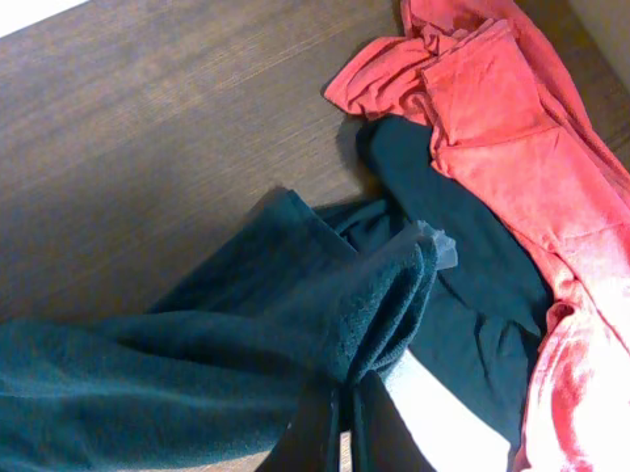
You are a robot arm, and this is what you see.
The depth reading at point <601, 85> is 472 mm.
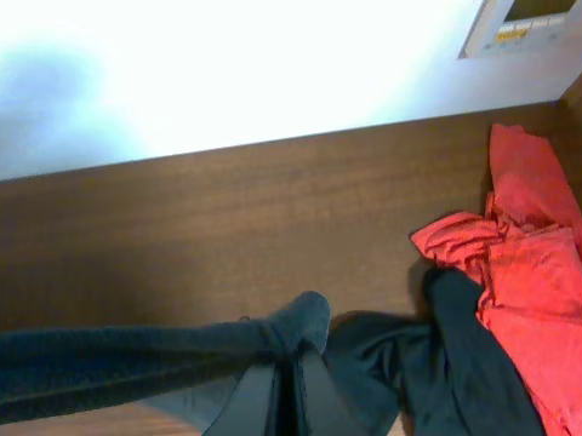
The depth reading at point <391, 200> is 596 mm.
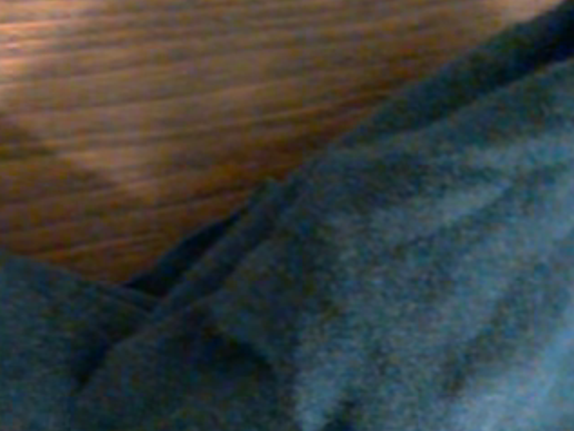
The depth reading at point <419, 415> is 99 mm.
